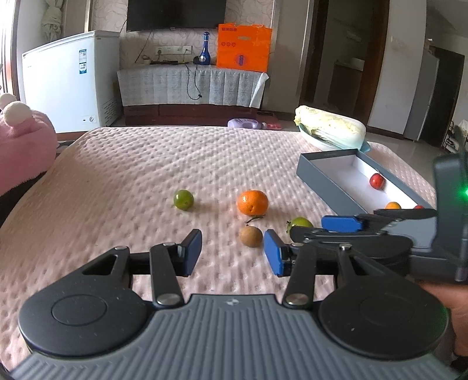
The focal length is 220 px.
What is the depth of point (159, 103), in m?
1.669
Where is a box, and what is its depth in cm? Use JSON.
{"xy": [338, 176], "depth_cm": 40.1}
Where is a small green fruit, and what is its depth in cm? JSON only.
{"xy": [182, 198], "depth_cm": 28.1}
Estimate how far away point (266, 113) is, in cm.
208.7
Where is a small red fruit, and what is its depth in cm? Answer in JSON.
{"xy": [377, 181], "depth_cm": 36.6}
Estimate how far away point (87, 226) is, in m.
0.236
